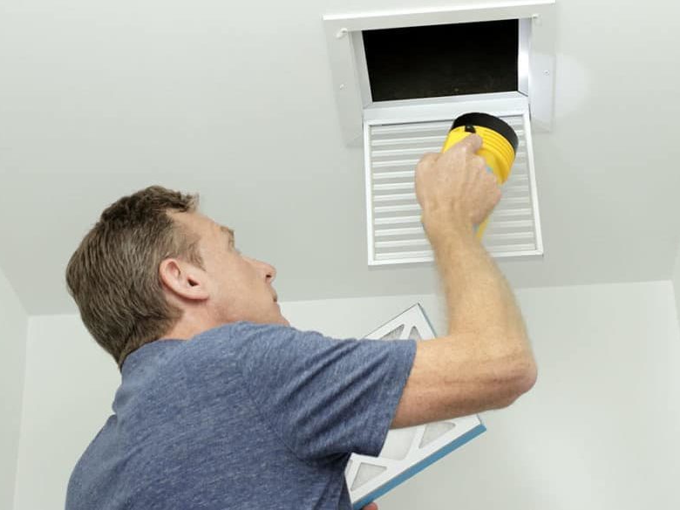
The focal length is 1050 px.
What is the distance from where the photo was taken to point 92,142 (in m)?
2.07

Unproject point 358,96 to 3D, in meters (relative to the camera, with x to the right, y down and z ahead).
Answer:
(0.03, -0.30, 1.96)

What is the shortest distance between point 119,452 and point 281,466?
8.1 inches

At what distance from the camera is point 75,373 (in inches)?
96.7

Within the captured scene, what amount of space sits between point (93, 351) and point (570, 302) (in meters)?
1.12

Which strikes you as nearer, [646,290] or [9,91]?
[9,91]

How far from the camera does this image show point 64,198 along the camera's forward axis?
220cm

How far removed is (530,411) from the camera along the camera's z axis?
2319mm

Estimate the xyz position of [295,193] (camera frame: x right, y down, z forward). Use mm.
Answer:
(-94, -127, 2196)

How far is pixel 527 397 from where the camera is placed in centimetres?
234

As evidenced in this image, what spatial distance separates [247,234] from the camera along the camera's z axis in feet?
7.52

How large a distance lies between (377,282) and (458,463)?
446 millimetres

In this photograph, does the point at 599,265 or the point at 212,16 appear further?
the point at 599,265

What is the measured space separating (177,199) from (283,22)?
0.49 m

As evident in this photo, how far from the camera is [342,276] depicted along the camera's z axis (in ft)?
7.90

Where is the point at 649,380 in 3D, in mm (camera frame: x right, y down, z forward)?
(676, 275, 2320)

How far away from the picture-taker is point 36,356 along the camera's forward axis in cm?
248

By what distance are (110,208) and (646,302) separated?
137cm

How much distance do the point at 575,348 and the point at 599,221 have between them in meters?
0.30

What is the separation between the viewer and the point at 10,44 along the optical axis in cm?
190

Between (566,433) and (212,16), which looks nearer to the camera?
(212,16)
